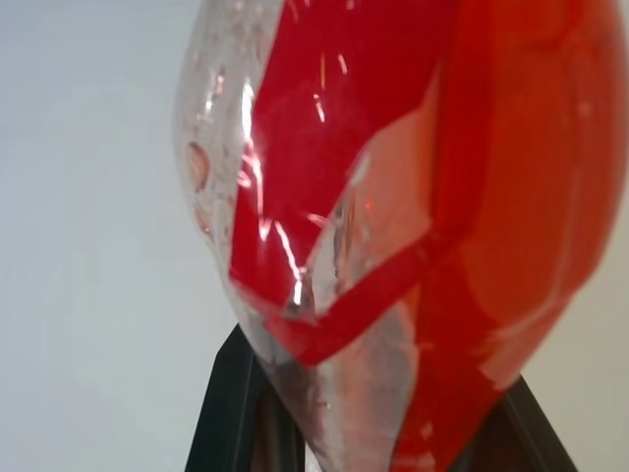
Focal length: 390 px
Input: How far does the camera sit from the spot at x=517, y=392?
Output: Close to 70 millimeters.
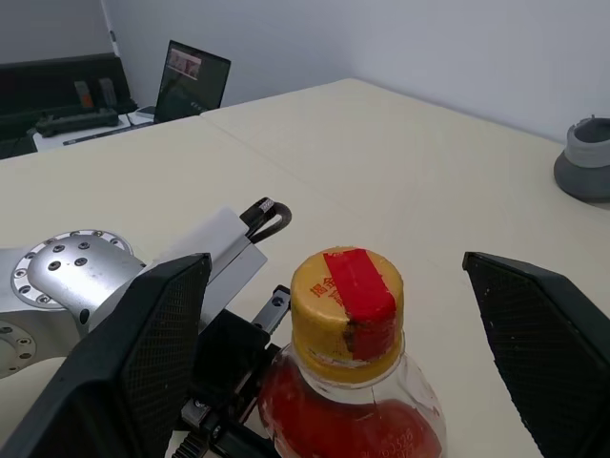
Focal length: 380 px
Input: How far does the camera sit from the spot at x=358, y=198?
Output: Close to 447 millimeters.
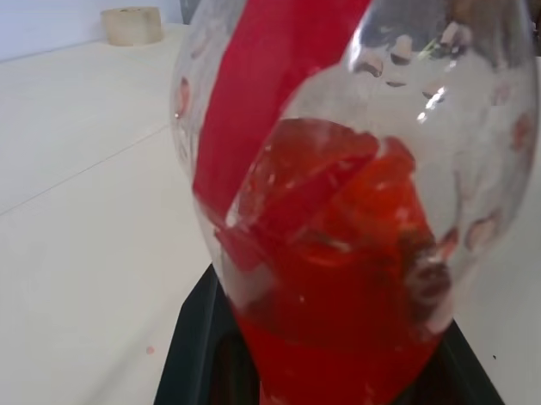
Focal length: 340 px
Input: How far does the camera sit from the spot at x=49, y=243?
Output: Close to 190 millimeters.
